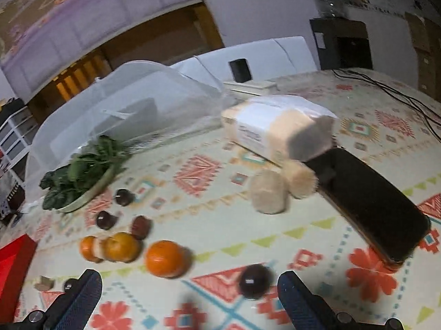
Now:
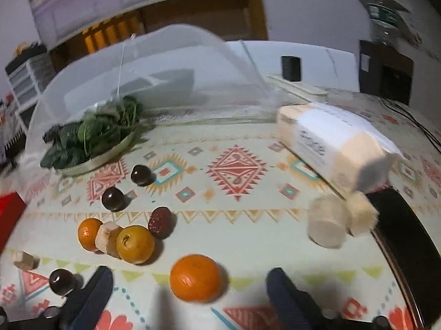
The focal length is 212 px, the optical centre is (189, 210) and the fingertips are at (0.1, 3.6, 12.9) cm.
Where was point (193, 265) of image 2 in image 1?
[158, 247]
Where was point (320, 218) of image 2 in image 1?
[256, 191]
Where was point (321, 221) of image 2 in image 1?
[256, 193]
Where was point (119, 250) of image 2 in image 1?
[110, 253]
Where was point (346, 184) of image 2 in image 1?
[282, 158]
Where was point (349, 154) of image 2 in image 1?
[277, 132]
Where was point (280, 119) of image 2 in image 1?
[224, 121]
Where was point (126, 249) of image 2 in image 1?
[114, 250]
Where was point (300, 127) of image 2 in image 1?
[238, 123]
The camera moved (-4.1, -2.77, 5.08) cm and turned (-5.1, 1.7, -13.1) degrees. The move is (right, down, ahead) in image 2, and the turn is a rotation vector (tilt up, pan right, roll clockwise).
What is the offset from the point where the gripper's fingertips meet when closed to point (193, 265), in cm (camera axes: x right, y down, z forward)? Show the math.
Match in image 1: (158, 247)
Lens distortion: small
Corrected for the turn = (158, 247) rotated by (5.1, -1.7, 13.1) degrees = (147, 219)
Parallax in x = 147 - 193 = -46 px
Pixels from centre = 147 - 189 = -42 px
Depth = (focal length · move right - pixels from centre · move ahead) / parallax = (212 · (-4.1) - (-42) · 5.08) / (-46) = (-869.2 - (-213.36)) / (-46) = -655.84 / (-46) = 14.3 cm
Right of the camera = (x - centre x) · depth / focal length = (193 - 189) · 14.3 / 212 = 0.3 cm
Down from the camera = (y - centre y) · depth / focal length = (265 - 210) · 14.3 / 212 = 3.7 cm
From the fingertips = (right, down, depth) - fingertips = (0.3, 3.7, 14.3) - (0.1, 3.6, 12.9) = (0.2, 0.1, 1.4) cm
Would the fingertips close on that exact spot? maybe
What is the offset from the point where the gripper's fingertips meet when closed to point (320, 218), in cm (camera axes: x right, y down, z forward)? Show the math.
Match in image 1: (256, 191)
Lens distortion: too large to triangulate
Depth ≈ 14.2 cm
Right of the camera ≈ 10.2 cm
Down from the camera ≈ 0.7 cm
From the fingertips = (right, down, depth) - fingertips = (10.2, 0.7, 14.2) - (0.1, 3.6, 12.9) = (10.1, -2.9, 1.3) cm
Would the fingertips close on that exact spot? no
